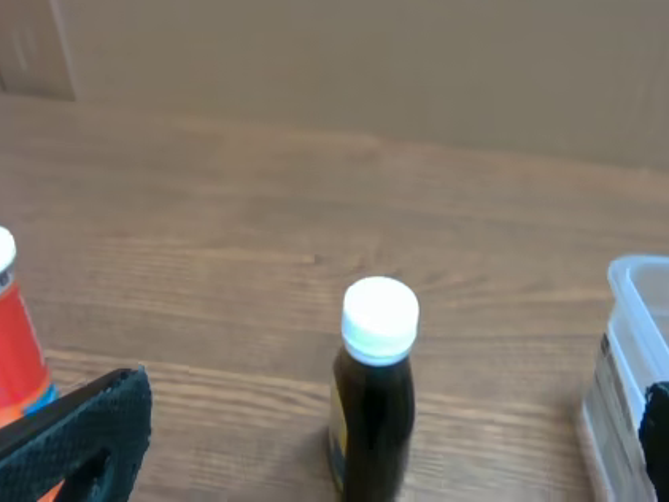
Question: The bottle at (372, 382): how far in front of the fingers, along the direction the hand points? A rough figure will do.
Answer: ~8 cm

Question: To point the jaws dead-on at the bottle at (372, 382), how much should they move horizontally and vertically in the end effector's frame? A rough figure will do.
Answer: left 1 cm and down 7 cm

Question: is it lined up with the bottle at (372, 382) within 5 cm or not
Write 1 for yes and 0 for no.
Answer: 0

